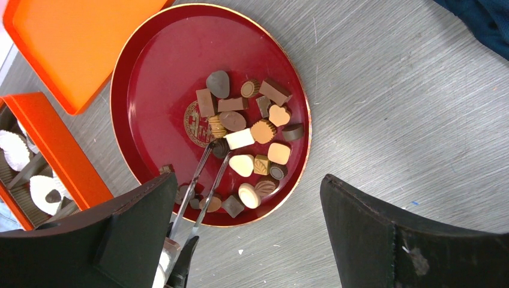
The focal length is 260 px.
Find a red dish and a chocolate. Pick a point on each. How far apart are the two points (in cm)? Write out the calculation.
Red dish: pixel (197, 39), depth ~ 33.8 cm
Chocolate: pixel (232, 120), depth ~ 33.3 cm
Difference across the image ~ 11.6 cm
Depth difference = 33.8 - 33.3 = 0.5 cm
Total distance = sqrt(difference across the image**2 + depth difference**2) = sqrt(11.6**2 + 0.5**2) = 11.6 cm
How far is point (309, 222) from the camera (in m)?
0.362
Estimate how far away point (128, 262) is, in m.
0.093
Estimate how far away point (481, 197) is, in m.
0.280
